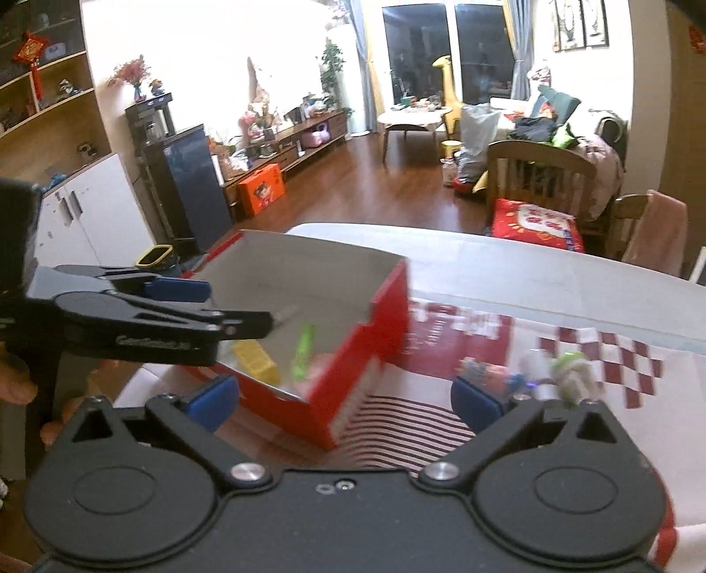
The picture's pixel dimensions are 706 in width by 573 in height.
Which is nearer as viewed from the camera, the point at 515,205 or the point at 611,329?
the point at 611,329

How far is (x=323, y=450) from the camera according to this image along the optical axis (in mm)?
311

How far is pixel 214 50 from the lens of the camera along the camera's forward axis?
6.886 ft

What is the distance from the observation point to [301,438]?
31.9 centimetres

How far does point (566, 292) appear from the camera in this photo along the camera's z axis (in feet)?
1.40

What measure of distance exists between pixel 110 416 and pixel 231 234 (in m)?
2.54

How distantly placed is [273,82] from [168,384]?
348.4cm

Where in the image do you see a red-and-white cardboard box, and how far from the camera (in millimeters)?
(380, 318), 328 millimeters

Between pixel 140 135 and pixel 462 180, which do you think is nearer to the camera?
pixel 140 135

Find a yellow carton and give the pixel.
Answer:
[256,359]

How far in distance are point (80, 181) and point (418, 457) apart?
6.534ft

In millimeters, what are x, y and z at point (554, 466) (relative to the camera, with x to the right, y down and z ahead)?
(42, 33, 51)

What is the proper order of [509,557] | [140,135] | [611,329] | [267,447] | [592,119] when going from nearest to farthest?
[509,557] < [267,447] < [611,329] < [592,119] < [140,135]

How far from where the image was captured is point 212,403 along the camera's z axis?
10.3cm

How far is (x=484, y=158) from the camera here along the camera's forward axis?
209.1 centimetres

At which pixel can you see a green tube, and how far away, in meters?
[303,353], 0.372 meters

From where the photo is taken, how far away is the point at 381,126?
3025 mm

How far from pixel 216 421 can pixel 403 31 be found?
5162 mm

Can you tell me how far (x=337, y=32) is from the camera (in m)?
3.39

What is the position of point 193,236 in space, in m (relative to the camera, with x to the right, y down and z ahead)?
(-1.082, -0.475, 2.117)
